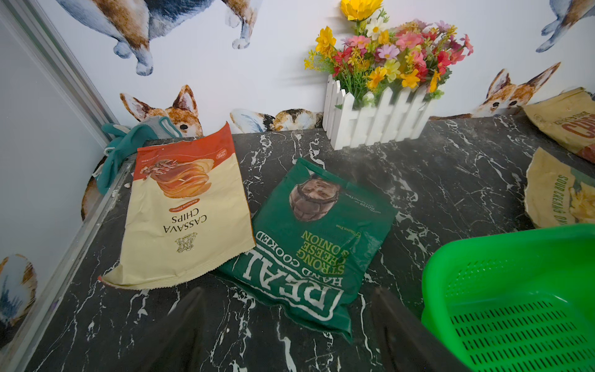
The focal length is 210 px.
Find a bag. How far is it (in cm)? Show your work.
Position in the image: (321, 223)
Endpoints: (254, 217), (364, 273)
Size in the image = √((364 − 254)² + (273 − 217)²) = 123 px
Actual size ≈ 16.4 cm
Distance = focal length × actual size ÷ size in the image = 210 × 16.4 ÷ 123 = 28.0 cm
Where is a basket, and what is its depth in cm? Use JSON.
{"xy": [509, 287], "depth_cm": 24.9}
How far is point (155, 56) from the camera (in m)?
0.381
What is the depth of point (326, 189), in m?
0.350
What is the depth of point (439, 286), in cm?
18.5
